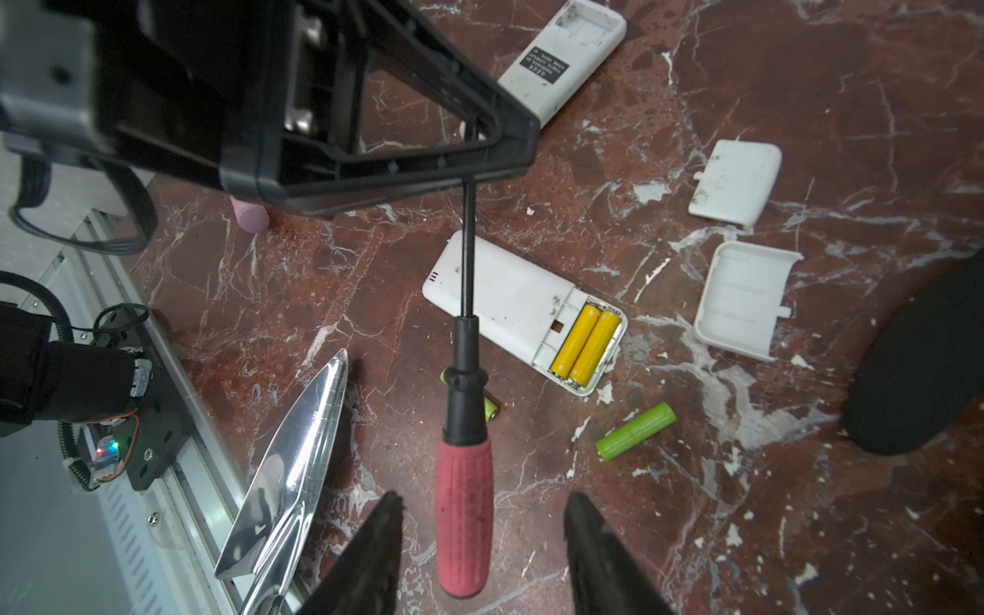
Suppose the right side of the image were blacked out. Would the green battery seen at column 661, row 417 be hidden? -> Yes.
If the gripper swept sideways toward the yellow battery seen at column 589, row 314, which of its sides, left or right, would the gripper reach last, as seen from the camera? -> Right.
If I put my fingers on the left side of the green battery seen at column 661, row 417, from the camera's view, are they between the green battery seen at column 661, row 417 and the screwdriver seen at column 466, row 447? -> Yes.
Would the lens need a shorter focus distance for the yellow battery seen at column 589, row 314 than for the screwdriver seen at column 466, row 447? -> No.
If both were the same real size, which would look smaller in the photo: the green battery seen at column 661, row 417 or the screwdriver seen at column 466, row 447? -> The green battery.
